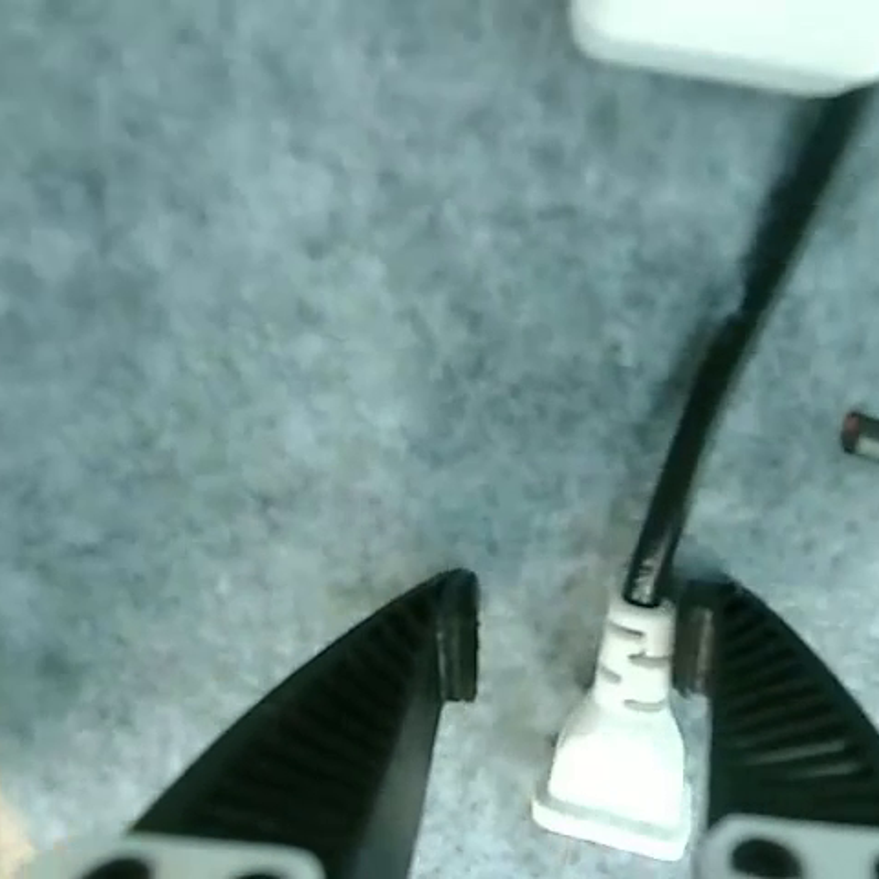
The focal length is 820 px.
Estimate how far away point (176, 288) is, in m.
0.10
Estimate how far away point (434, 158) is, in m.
0.09
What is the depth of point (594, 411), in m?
0.11
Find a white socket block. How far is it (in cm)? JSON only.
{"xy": [797, 46], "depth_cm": 6.9}
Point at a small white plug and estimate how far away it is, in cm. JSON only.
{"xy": [614, 792], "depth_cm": 11.6}
